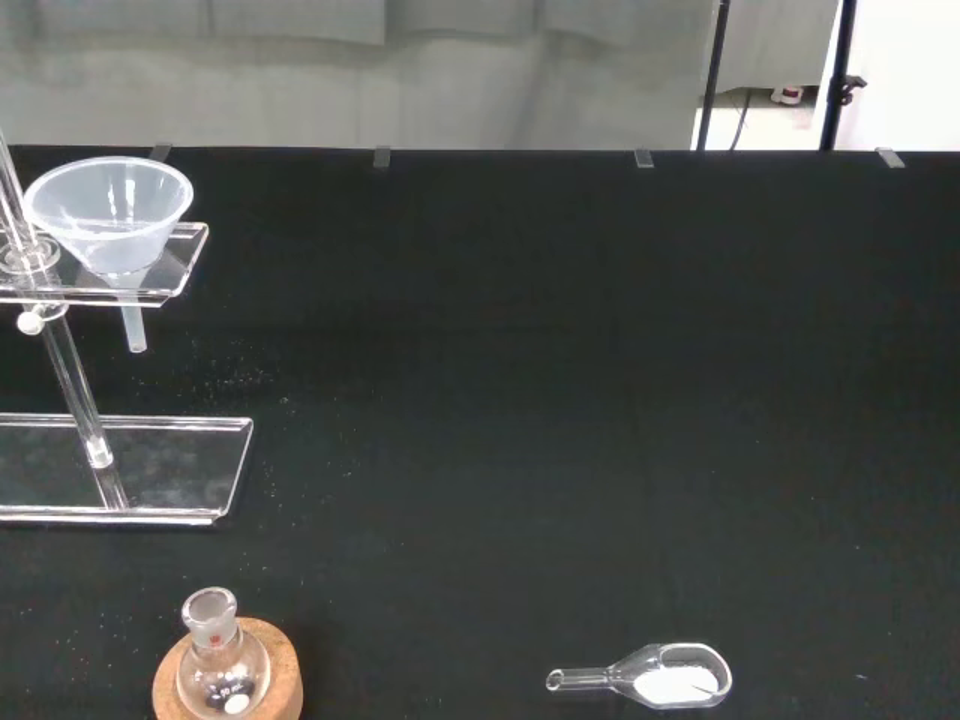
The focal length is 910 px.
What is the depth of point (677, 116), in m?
1.443
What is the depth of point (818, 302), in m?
0.851
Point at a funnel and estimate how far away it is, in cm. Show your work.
Pixel: (108, 213)
Opposite edges: (63, 167), (166, 245)
Size in the image = √((166 − 63)² + (245 − 167)²) = 129 px
True size ≈ 7.7 cm
Depth = focal length × true size ÷ size in the image = 910 × 7.7 ÷ 129 = 54.3 cm
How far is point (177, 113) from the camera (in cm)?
142.1
